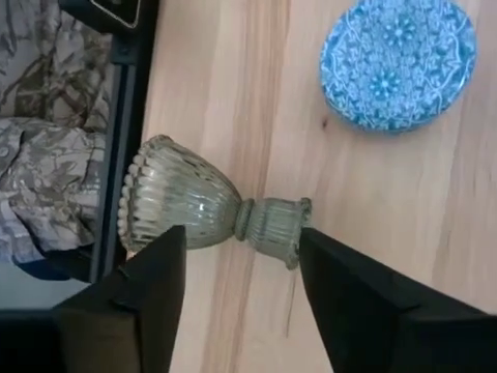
**Question:** Verify: TCP axis passes within 0.5 inches of the candle holder at (178, 192). Return a boolean.
**Answer:** false

**Question:** The candle holder at (178, 192) — how far ahead of the fingertips along the approach axis in inches?
**Answer:** Along the gripper's pointing direction, the candle holder at (178, 192) lies ahead of the fingertips by 2.4 inches.

